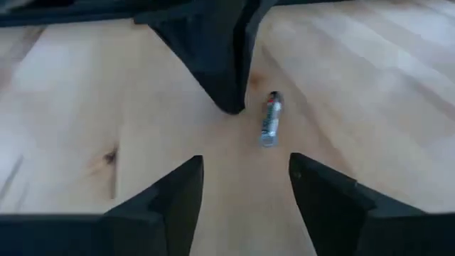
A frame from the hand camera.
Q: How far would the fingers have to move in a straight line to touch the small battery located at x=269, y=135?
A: 39 mm
